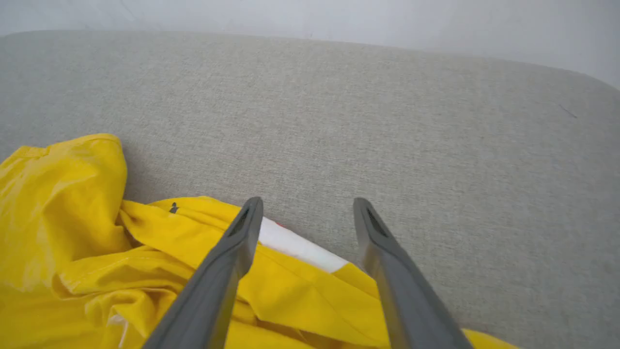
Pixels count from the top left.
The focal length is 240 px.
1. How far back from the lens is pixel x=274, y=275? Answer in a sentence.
The estimated depth of pixel x=274, y=275 from the camera is 145 millimeters.
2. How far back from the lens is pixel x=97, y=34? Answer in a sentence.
The estimated depth of pixel x=97, y=34 from the camera is 364 millimeters.
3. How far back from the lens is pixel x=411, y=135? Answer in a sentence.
The estimated depth of pixel x=411, y=135 from the camera is 217 millimeters.
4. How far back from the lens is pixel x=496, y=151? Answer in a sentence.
The estimated depth of pixel x=496, y=151 from the camera is 208 millimeters.
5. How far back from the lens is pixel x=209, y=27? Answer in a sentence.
The estimated depth of pixel x=209, y=27 from the camera is 464 millimeters.
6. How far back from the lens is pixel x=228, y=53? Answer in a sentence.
The estimated depth of pixel x=228, y=53 from the camera is 302 millimeters.
